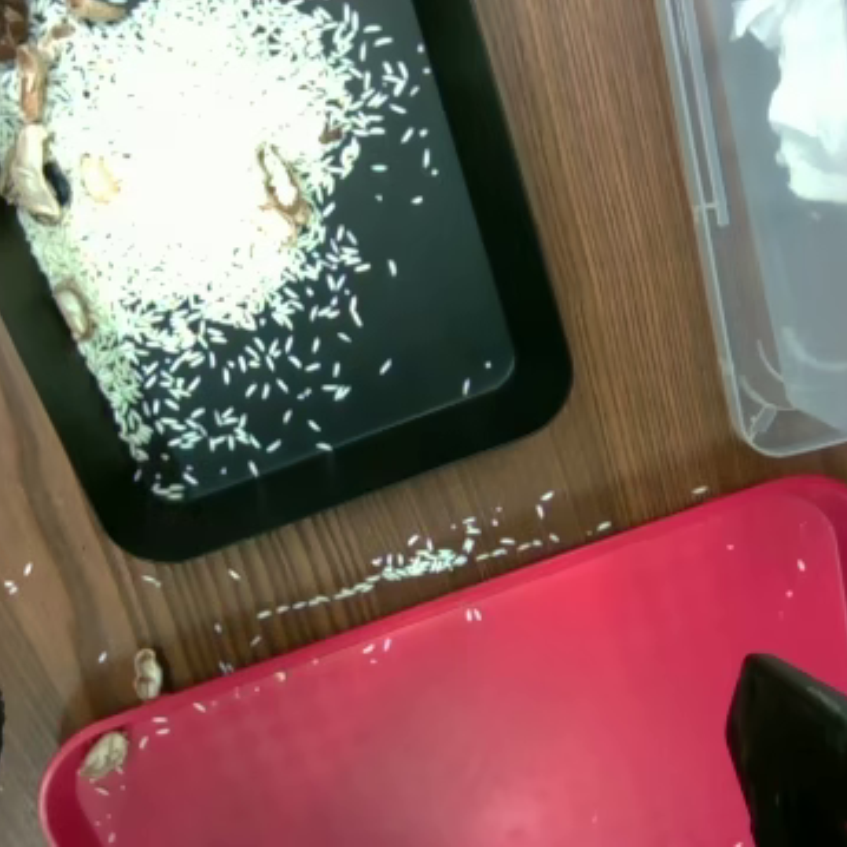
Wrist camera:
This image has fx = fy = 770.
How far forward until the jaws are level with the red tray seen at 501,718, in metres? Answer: ~0.201m
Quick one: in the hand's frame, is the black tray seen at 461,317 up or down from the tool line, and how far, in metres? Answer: 0.028m down
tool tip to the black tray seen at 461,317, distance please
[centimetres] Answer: ~24.0cm
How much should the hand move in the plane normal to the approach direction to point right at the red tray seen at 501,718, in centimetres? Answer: 6.7cm to the right, then 22.1cm down
